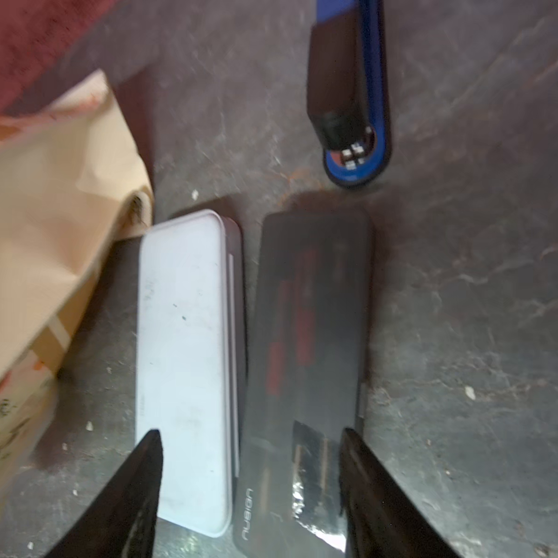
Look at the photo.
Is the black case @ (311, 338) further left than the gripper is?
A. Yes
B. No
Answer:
B.
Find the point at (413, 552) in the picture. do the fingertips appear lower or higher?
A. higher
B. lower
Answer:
A.
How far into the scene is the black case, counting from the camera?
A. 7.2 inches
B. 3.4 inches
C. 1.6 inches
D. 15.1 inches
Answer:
A.
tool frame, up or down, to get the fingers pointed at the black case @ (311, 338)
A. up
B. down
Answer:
B.
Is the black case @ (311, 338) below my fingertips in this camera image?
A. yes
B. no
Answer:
B.
